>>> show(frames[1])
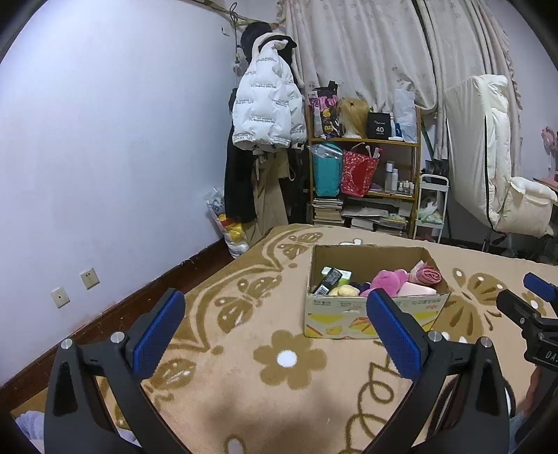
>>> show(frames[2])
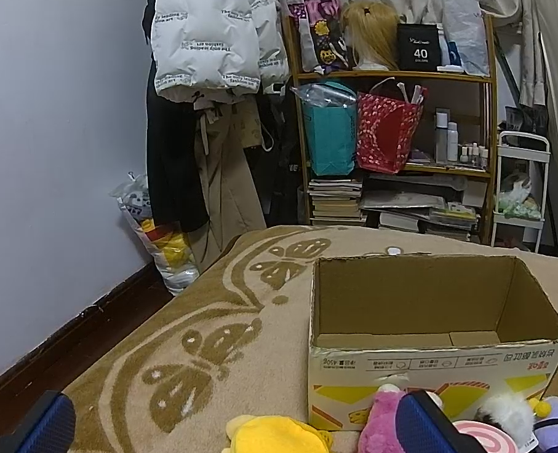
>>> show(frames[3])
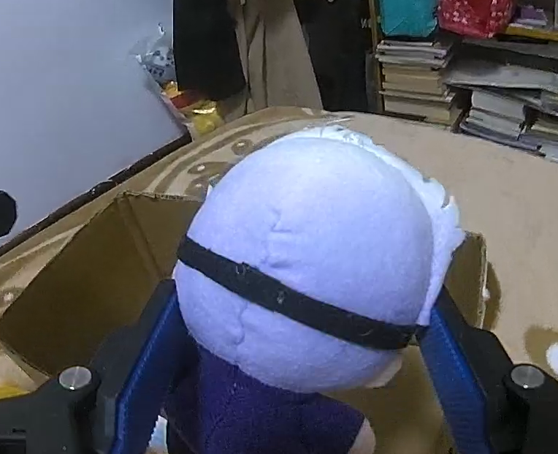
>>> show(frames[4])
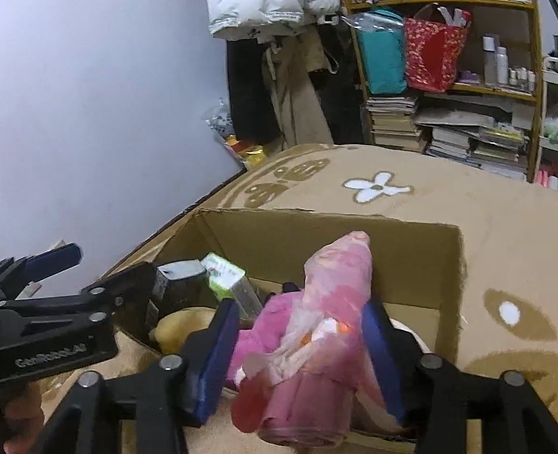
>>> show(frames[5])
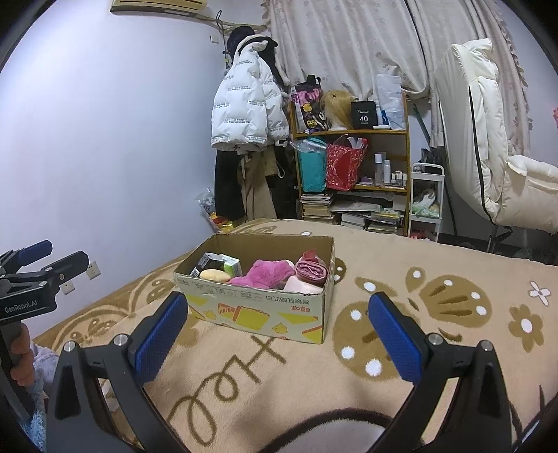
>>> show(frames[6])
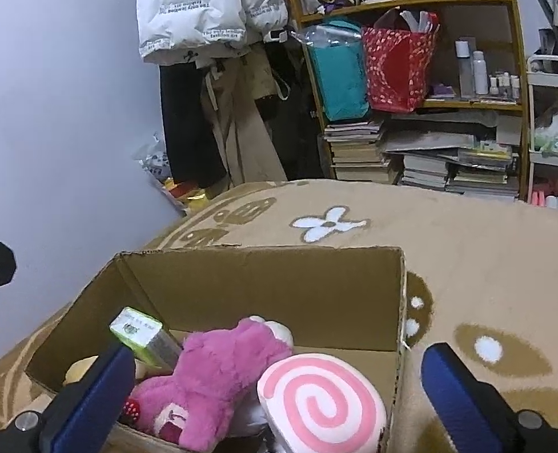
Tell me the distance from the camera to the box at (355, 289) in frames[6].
23.6 centimeters
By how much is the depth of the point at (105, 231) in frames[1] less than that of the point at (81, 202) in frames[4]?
16.9 centimeters
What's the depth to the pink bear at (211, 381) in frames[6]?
17.8 centimeters
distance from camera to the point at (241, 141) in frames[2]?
130.8 centimeters
